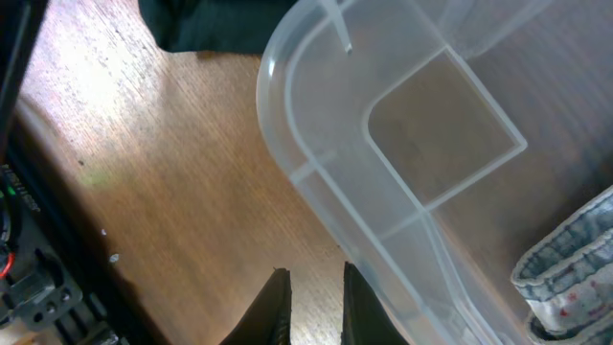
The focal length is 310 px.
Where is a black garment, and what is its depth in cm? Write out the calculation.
Location: (217, 25)
Edges: (148, 26), (275, 26)
Apparent size = 275 - 148 = 127 px
Physical size: about 8.1 cm
Distance = focal length * physical size / apparent size = 310 * 8.1 / 127 = 19.8 cm
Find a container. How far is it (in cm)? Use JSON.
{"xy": [390, 130], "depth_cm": 20.0}
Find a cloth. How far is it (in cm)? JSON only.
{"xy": [562, 272], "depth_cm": 16.6}
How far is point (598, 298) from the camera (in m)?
0.160
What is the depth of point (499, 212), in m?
0.192
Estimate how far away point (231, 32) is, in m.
0.202
